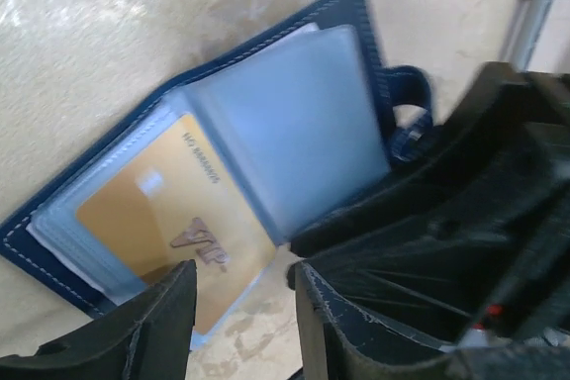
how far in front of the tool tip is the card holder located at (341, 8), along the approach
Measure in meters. 0.087
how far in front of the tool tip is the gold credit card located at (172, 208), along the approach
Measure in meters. 0.017
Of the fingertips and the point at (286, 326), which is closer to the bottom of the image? the point at (286, 326)
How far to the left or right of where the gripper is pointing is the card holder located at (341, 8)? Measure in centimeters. 4.1 right
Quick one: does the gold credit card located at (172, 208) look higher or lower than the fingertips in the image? higher
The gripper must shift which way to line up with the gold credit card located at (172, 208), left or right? left
